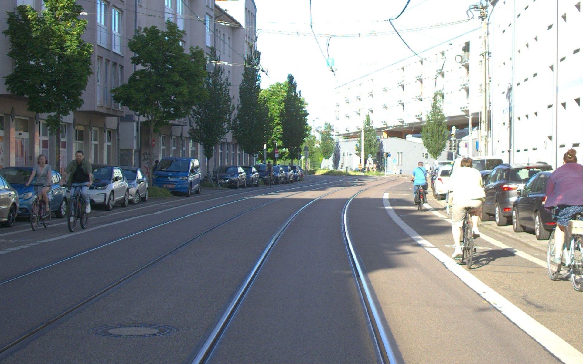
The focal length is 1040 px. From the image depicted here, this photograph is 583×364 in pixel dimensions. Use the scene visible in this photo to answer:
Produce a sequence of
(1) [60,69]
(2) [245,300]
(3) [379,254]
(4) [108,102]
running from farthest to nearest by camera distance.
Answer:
(4) [108,102] → (1) [60,69] → (3) [379,254] → (2) [245,300]

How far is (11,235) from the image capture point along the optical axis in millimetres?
22302

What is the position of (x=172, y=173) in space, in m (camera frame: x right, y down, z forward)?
(-5.68, -0.24, 50.71)

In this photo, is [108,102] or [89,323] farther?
[108,102]

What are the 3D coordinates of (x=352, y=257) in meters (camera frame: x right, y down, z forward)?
(1.00, 1.28, 16.75)

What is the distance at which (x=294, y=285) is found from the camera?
513 inches

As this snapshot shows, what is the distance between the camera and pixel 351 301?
11.5 metres

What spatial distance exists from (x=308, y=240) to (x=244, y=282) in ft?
23.4

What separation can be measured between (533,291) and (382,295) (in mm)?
2223

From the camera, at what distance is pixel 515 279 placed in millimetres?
14294

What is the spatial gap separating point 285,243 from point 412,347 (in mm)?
10834

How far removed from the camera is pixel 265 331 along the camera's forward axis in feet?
31.2

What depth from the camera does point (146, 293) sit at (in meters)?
12.0

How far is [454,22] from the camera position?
145 ft

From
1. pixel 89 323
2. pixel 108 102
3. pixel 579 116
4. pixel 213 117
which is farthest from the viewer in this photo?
pixel 213 117

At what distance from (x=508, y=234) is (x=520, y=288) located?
1216cm

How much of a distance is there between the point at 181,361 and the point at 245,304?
11.8 feet

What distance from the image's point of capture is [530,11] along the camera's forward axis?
156ft

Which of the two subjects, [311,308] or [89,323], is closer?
[89,323]

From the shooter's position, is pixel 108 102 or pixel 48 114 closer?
pixel 48 114

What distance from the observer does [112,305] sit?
11.1m

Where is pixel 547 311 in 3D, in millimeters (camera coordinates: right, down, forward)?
(2790, 1428, 11228)

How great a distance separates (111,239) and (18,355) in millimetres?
12336
